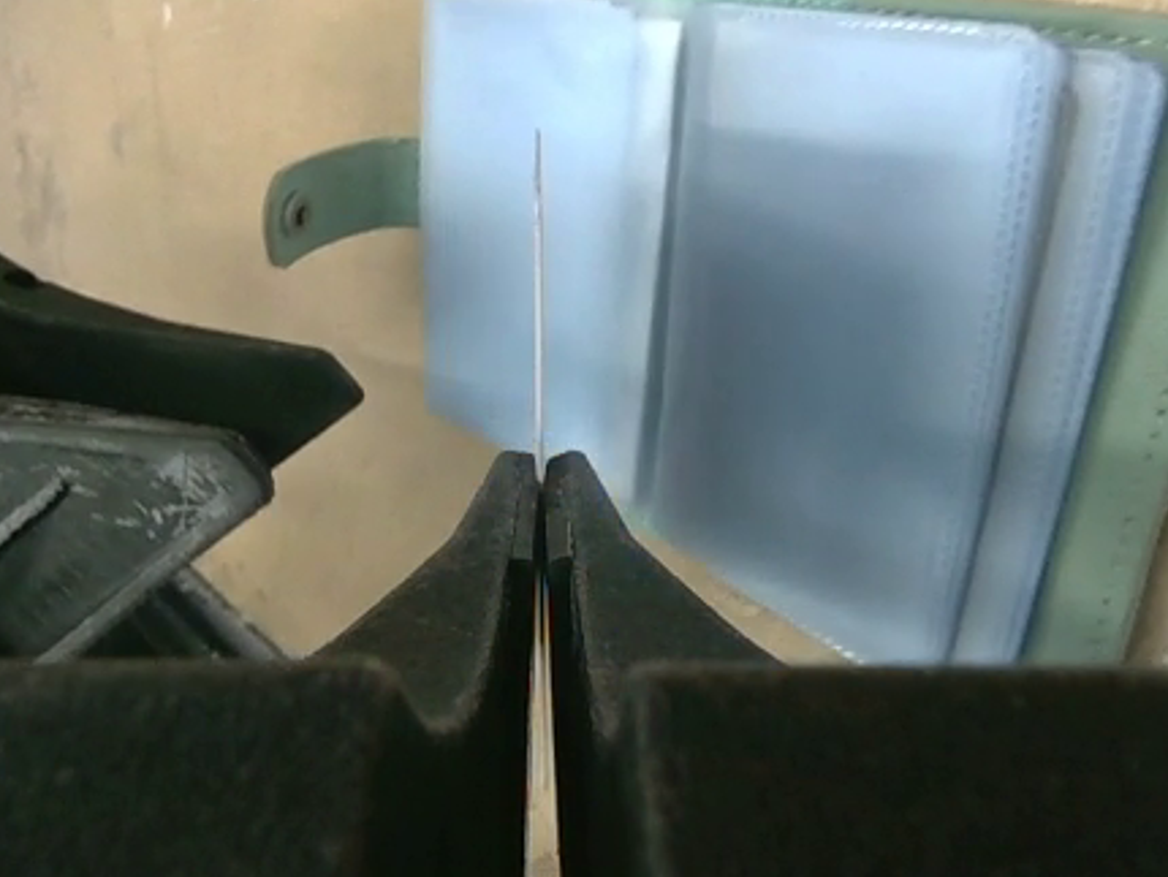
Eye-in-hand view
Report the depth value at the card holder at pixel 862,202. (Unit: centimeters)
14.4
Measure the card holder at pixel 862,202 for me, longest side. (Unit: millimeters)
91
